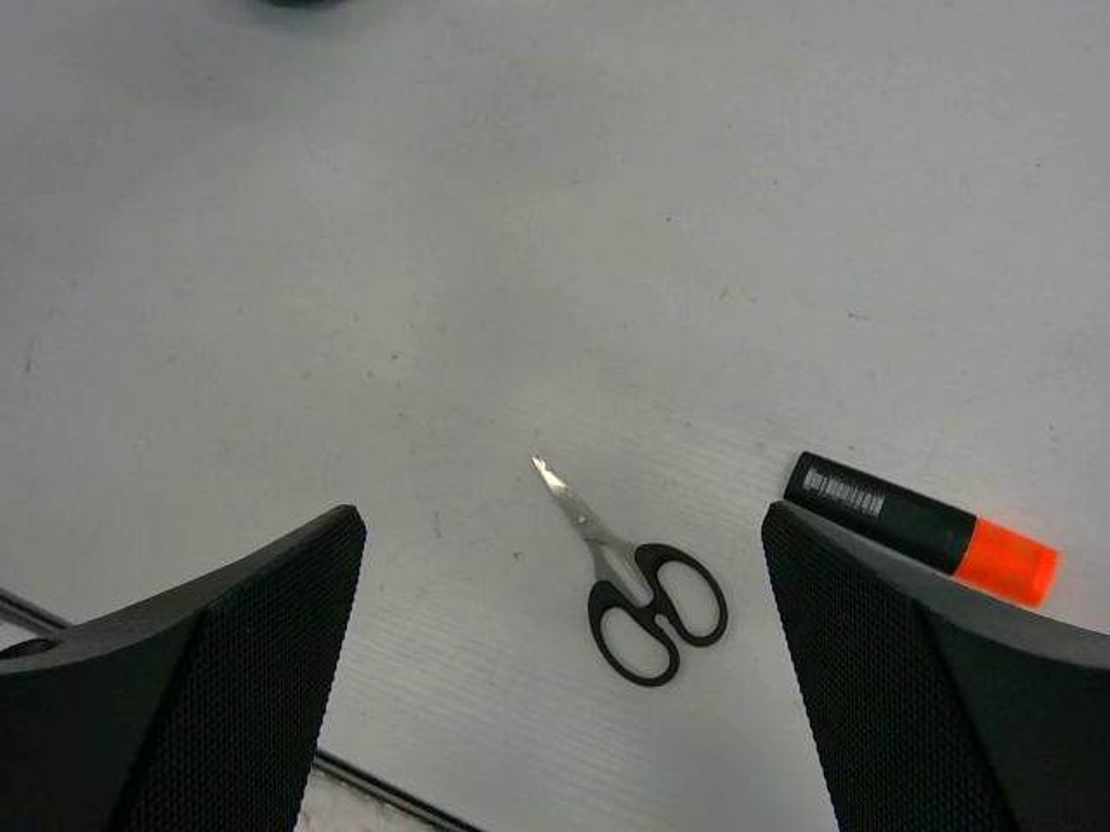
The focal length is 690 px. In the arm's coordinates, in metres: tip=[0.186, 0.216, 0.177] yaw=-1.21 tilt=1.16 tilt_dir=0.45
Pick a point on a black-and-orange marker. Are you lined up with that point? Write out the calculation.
Black-and-orange marker: at (920, 529)
Going straight down, the gripper lands at: (642, 565)
Offset right in the image ≈ 0.116 m
Offset up in the image ≈ 0.012 m
Image right, in the arm's axes = (cos(yaw), sin(yaw)) = (cos(-1.21), sin(-1.21)) = (0.353, -0.936)
Image up, in the arm's axes = (-sin(yaw), cos(yaw)) = (0.936, 0.353)
Move = offset right · image right + offset up · image up = 0.116 · (0.353, -0.936) + 0.012 · (0.936, 0.353) = (0.052, -0.104) m
Goal = tip + move = (0.186, 0.216) + (0.052, -0.104) = (0.238, 0.112) m
Distance to move = √(0.052² + (-0.104)²) = 0.116 m
Lined up (within 0.02 m)? 0.116 ≥ 0.02, so no
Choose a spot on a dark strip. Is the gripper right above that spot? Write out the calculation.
Dark strip: at (373, 782)
Going straight down, the gripper lands at: (642, 565)
Offset right in the image ≈ -0.124 m
Offset up in the image ≈ -0.094 m
Image right, in the arm's axes = (cos(yaw), sin(yaw)) = (cos(-1.21), sin(-1.21)) = (0.353, -0.936)
Image up, in the arm's axes = (-sin(yaw), cos(yaw)) = (0.936, 0.353)
Move = offset right · image right + offset up · image up = -0.124 · (0.353, -0.936) + (-0.094) · (0.936, 0.353) = (-0.132, 0.083) m
Goal = tip + move = (0.186, 0.216) + (-0.132, 0.083) = (0.054, 0.299) m
Distance to move = √((-0.132)² + 0.083²) = 0.156 m
Lined up (within 0.02 m)? 0.156 ≥ 0.02, so no
